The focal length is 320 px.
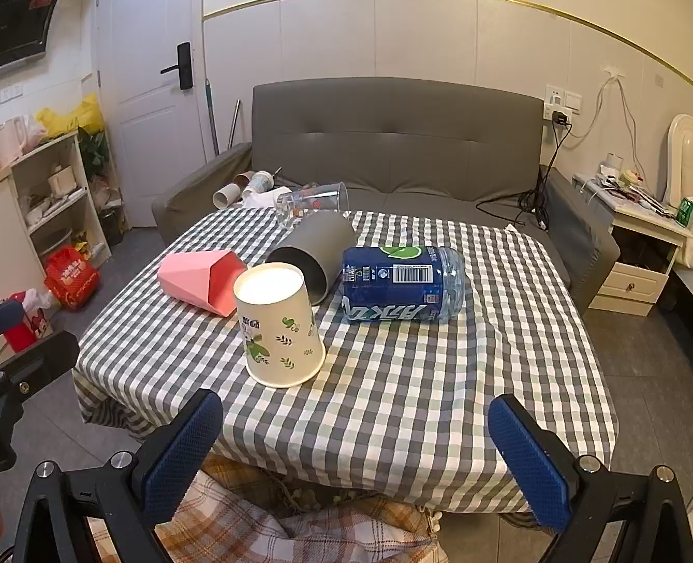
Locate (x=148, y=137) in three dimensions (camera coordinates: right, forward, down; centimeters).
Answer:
(-111.2, 141.4, -82.1)

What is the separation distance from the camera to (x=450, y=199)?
1.099 meters

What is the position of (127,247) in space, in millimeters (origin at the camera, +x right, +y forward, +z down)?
(-1339, 1620, -231)

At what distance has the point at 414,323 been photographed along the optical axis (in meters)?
0.305

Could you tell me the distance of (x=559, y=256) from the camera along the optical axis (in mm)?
795

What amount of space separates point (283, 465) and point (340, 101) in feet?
3.906

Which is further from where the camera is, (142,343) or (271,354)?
(142,343)

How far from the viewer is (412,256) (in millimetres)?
283

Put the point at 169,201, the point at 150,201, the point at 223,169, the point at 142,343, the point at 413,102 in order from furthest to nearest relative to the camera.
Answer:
the point at 150,201 > the point at 223,169 > the point at 413,102 > the point at 169,201 > the point at 142,343

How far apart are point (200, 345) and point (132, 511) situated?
0.864ft

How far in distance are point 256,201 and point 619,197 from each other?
4.279ft

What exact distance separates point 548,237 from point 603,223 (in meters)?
0.265

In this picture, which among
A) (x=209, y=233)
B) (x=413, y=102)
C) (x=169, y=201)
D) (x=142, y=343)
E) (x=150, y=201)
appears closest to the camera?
(x=142, y=343)

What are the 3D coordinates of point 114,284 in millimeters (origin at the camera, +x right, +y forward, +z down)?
(-1178, 1310, -3)

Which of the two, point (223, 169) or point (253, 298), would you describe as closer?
point (253, 298)

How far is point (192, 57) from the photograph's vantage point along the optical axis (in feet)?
3.669

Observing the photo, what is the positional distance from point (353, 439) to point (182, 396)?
0.491 feet

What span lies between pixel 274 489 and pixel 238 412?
0.637 feet

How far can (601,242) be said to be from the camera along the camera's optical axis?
0.624 meters

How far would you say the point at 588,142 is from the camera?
960 mm

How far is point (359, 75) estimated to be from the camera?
108.2 cm

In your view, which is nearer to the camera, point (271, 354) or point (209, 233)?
point (271, 354)

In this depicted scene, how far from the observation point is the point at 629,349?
0.834 m
